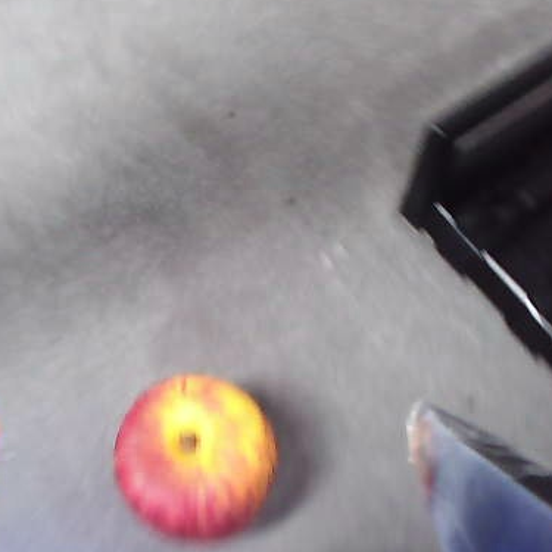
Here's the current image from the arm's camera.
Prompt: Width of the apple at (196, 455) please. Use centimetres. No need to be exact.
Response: The real-world width of the apple at (196, 455) is close to 7 centimetres.

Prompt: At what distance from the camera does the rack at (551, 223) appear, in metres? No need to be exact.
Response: The rack at (551, 223) sits 0.34 metres from the camera.

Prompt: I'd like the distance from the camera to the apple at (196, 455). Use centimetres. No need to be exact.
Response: From where the picture was taken, the apple at (196, 455) is about 27 centimetres away.

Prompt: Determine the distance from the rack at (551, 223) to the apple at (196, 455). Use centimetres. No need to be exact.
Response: The actual distance between the rack at (551, 223) and the apple at (196, 455) is close to 22 centimetres.

